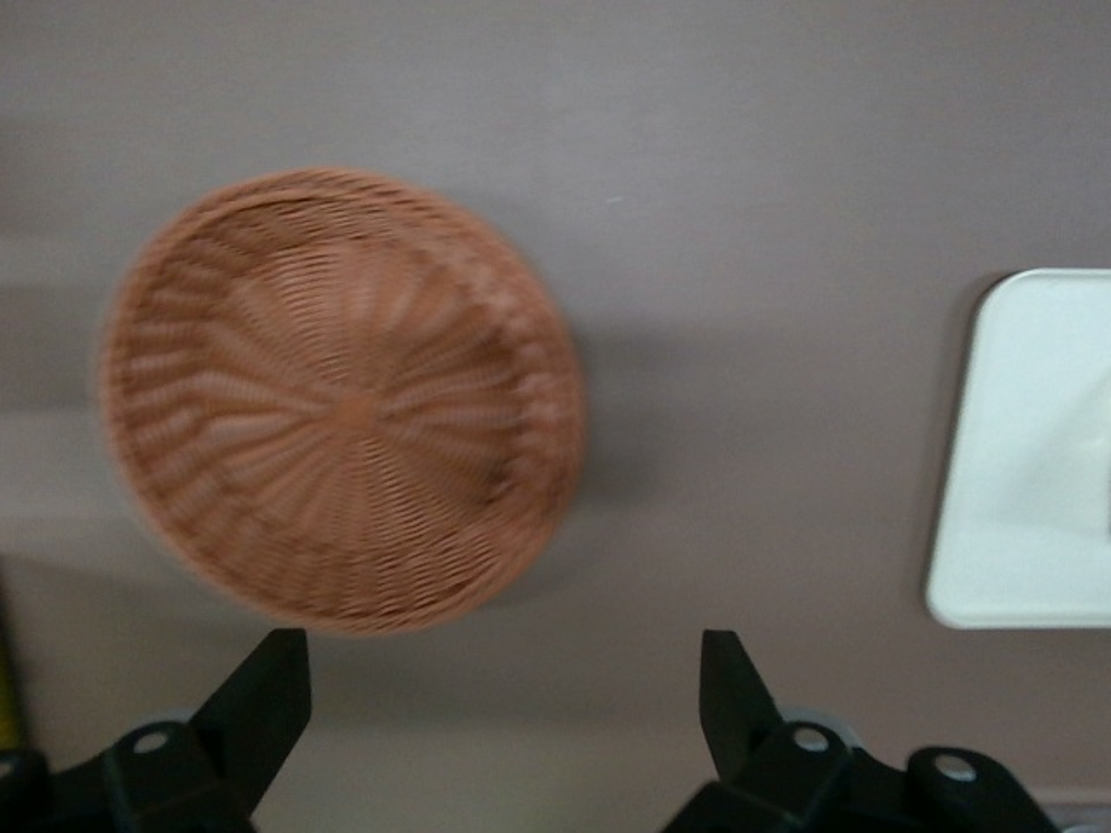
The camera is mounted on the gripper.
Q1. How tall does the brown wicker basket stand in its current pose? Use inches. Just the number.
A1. 2

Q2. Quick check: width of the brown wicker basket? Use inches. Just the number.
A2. 11

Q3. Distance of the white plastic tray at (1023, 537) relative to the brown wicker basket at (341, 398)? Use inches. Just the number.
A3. 20

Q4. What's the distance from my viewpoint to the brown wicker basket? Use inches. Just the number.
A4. 18

